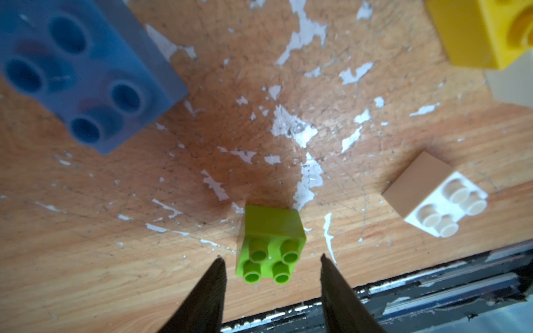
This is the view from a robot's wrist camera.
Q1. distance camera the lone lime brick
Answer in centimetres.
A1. About 9.2 centimetres.

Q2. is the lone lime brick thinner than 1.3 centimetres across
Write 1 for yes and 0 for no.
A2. 0

